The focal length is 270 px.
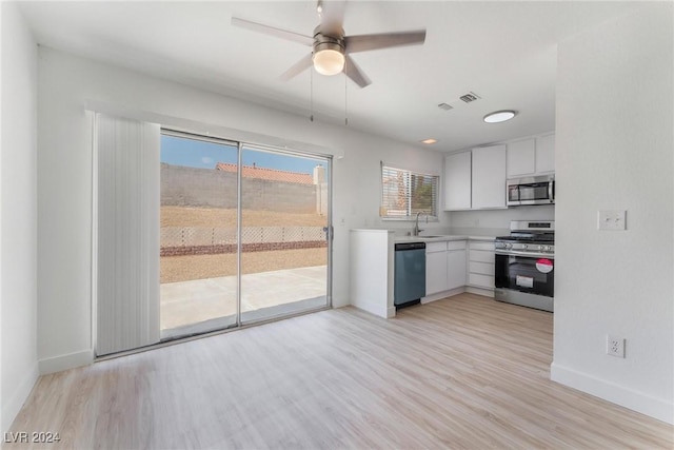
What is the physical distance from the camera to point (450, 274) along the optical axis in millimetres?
4328

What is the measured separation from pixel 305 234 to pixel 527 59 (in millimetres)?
2846

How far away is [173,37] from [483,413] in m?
3.27

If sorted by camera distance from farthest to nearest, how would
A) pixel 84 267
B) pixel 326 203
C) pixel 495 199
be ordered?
pixel 495 199 → pixel 326 203 → pixel 84 267

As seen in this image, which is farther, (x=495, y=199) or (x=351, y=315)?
(x=495, y=199)

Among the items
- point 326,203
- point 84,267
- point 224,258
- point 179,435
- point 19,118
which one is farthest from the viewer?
point 326,203

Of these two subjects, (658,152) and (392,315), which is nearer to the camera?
(658,152)

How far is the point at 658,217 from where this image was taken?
5.36 feet

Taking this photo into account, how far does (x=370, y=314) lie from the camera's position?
11.5 feet

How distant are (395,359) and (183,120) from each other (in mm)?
2876

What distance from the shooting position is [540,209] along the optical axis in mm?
4262

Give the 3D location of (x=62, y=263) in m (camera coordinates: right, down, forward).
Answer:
(-2.16, 0.31, 2.16)

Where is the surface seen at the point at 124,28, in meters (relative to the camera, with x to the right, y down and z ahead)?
(-1.47, -1.36, 1.91)

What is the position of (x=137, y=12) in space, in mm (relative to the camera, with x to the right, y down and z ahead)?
(-1275, -1359, 1755)

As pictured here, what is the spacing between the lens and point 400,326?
3.11 meters

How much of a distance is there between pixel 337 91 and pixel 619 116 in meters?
2.19

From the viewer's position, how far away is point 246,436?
1493 mm

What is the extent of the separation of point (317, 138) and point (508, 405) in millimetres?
3240

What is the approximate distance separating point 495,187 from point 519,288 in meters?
1.65

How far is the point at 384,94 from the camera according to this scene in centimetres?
286

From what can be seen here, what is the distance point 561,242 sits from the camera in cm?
200

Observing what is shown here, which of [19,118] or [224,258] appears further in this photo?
[224,258]

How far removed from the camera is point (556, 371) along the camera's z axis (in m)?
2.01
